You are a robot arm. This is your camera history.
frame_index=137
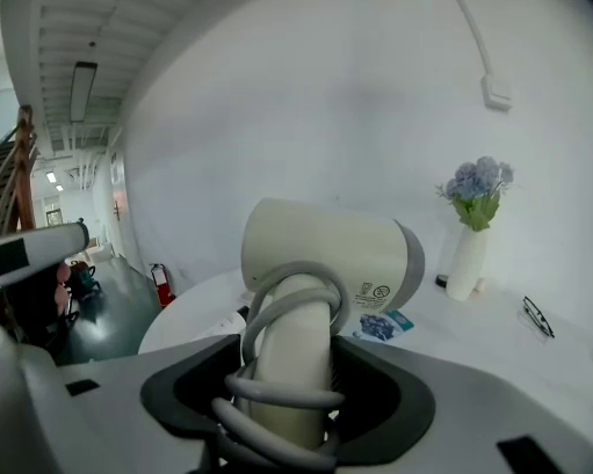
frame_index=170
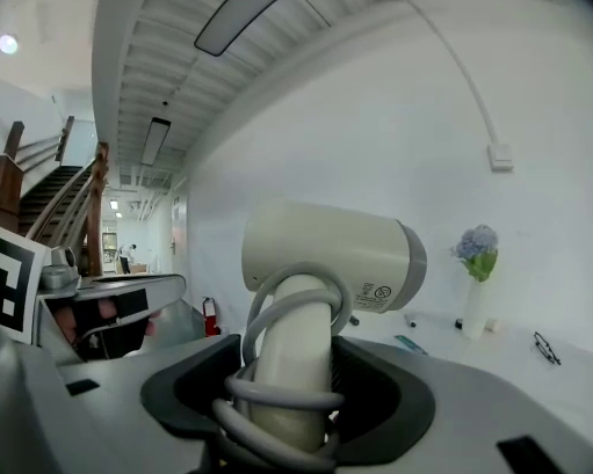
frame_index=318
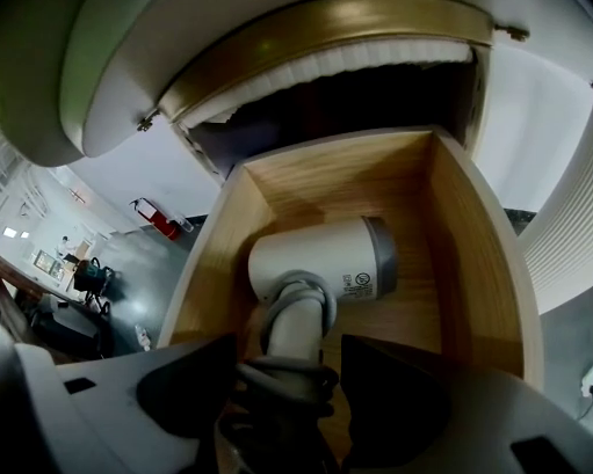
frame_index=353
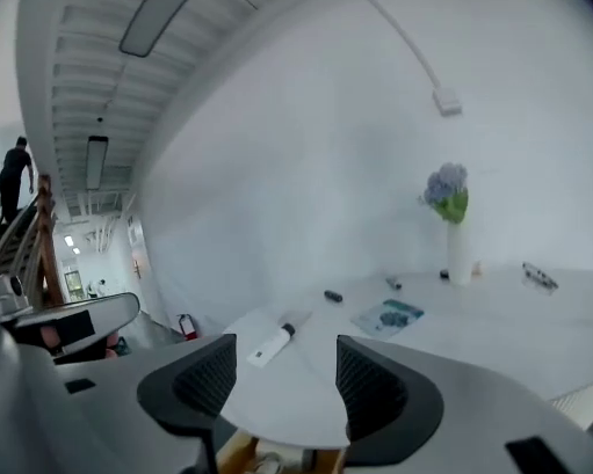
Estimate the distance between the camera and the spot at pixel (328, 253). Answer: ~29.1 in
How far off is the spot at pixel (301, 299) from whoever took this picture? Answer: ~23.2 in
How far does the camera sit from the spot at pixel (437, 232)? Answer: ~20.9 in
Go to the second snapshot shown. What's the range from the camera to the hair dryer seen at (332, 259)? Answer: ~4.1 in
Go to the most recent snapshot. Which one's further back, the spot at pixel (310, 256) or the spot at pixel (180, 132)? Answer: the spot at pixel (180, 132)
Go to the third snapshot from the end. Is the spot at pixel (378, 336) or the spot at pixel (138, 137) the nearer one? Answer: the spot at pixel (378, 336)
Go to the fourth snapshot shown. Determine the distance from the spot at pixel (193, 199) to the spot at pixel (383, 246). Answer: ~50.4 in
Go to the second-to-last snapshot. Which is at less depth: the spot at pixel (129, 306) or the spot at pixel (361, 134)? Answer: the spot at pixel (361, 134)
